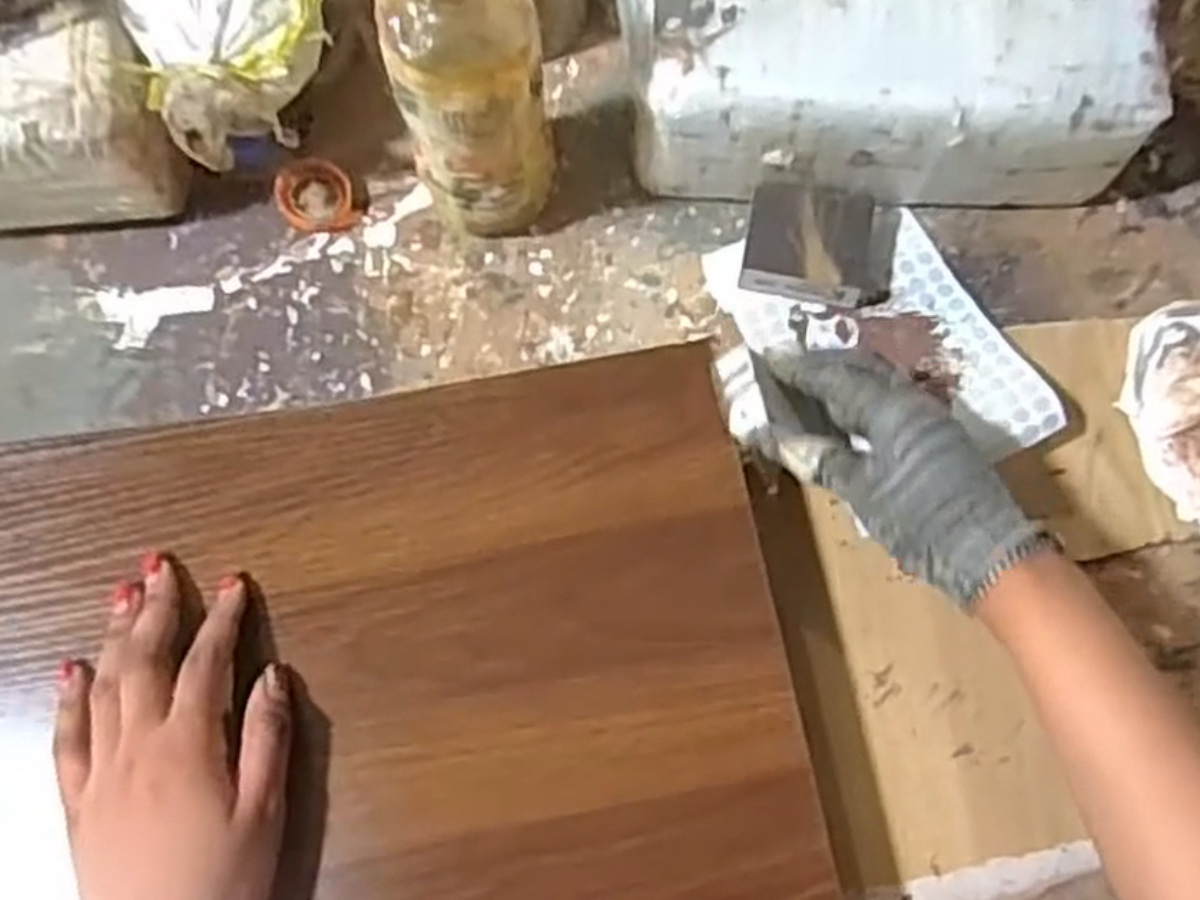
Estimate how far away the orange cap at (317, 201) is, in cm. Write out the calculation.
Edges: (273, 200), (361, 200)
Actual span ≈ 5.0 cm
Apparent span = 361 − 273 = 88 px
Focal length ≈ 1050 px
Distance from the camera = focal length × actual span ÷ apparent span = 1050 × 5.0 ÷ 88 = 59.7 cm
